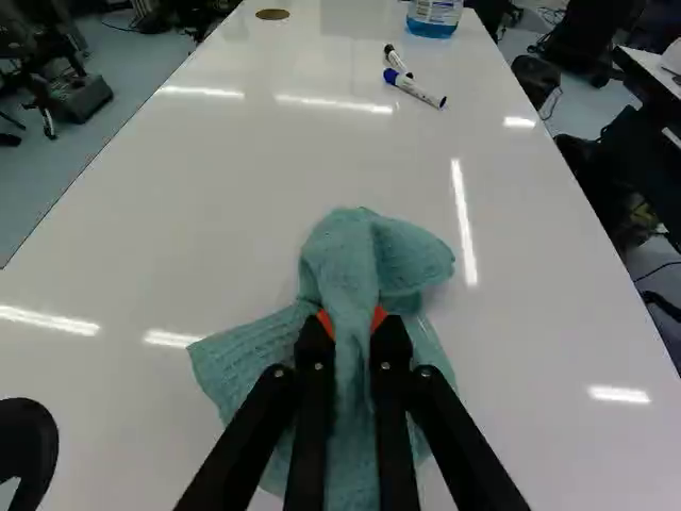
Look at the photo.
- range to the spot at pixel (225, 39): 0.485 m
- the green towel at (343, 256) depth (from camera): 0.161 m
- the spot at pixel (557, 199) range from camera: 0.302 m
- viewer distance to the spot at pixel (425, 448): 0.141 m
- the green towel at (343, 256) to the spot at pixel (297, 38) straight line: 0.573 m
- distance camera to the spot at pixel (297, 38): 0.502 m
